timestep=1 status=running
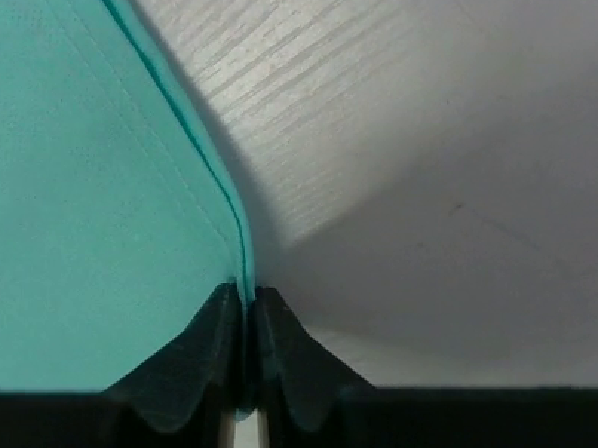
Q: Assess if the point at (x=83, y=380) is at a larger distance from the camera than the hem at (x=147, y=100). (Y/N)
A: Y
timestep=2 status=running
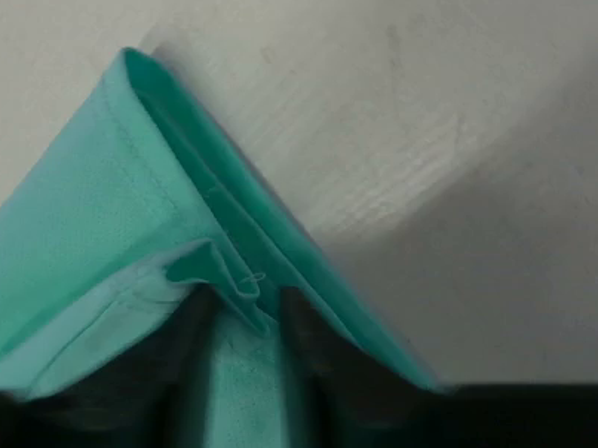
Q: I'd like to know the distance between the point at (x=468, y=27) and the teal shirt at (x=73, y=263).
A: 14.1 cm
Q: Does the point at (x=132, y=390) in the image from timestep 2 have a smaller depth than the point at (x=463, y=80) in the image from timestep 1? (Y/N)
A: Y
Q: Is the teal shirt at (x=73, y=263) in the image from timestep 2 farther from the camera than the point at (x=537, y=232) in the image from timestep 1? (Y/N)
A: Y
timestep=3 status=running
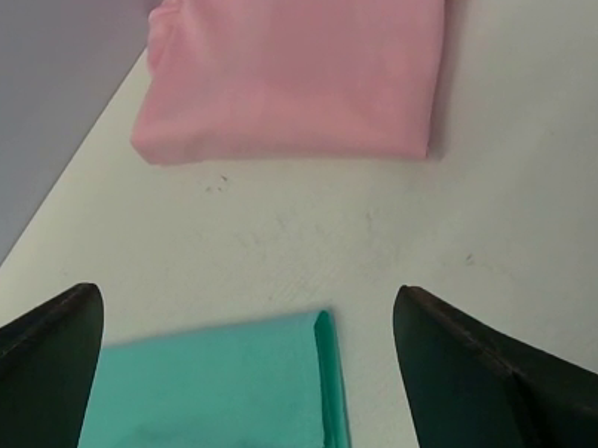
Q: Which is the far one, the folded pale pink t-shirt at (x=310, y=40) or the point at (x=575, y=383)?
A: The folded pale pink t-shirt at (x=310, y=40)
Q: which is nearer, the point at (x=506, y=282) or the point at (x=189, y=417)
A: The point at (x=506, y=282)
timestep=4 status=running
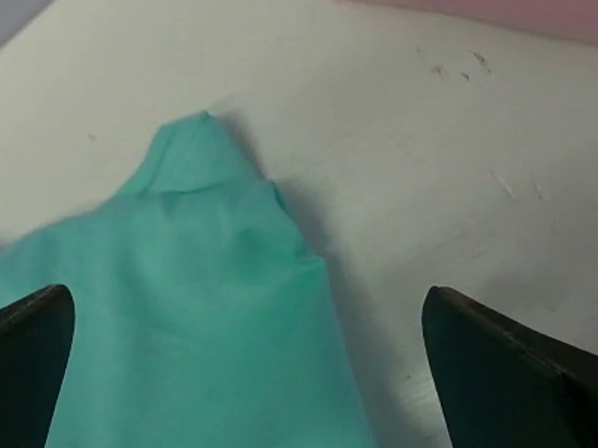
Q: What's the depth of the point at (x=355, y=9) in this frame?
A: 25.8 cm
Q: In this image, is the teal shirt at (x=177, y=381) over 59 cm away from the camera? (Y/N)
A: N
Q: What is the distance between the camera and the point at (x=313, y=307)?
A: 22.8 cm
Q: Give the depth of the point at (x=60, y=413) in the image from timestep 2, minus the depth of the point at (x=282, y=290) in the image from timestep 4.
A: -16.4 cm
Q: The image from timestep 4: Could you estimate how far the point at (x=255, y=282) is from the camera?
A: 23.4 cm
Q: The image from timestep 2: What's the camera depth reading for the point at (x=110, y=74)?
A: 17.8 cm
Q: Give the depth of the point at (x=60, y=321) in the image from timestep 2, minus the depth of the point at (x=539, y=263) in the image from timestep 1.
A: 6.4 cm
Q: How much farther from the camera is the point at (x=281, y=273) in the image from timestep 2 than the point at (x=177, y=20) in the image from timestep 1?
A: 2.9 cm
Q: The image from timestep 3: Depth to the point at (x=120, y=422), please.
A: 43.0 cm
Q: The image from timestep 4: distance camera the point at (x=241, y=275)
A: 23.5 cm
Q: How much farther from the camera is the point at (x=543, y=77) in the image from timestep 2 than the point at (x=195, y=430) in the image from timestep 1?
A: 7.1 cm
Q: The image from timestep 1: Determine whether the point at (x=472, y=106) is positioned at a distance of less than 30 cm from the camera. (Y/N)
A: Y
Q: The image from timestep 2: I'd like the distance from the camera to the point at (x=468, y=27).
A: 13.9 cm
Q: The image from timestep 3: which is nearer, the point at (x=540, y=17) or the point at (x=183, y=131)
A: The point at (x=540, y=17)
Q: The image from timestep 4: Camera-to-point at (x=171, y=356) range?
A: 24.0 cm
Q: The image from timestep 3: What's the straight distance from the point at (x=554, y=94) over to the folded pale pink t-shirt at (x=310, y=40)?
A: 14.0 cm
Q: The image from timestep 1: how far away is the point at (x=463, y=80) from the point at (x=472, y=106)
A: 0.6 cm
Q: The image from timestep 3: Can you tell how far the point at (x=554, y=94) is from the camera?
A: 30.5 cm
